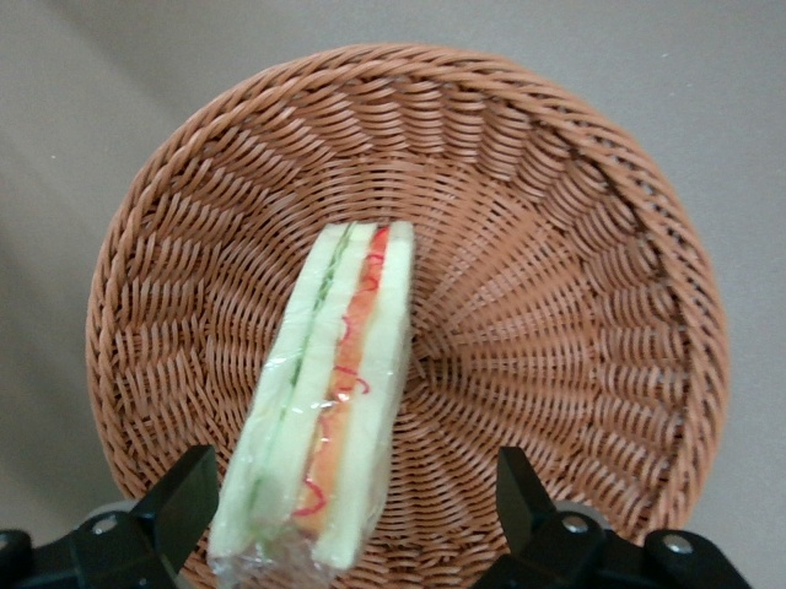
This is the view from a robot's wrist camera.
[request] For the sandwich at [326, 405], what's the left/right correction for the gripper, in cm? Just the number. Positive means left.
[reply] +1.4
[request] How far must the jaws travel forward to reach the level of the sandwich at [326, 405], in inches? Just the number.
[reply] 0.6
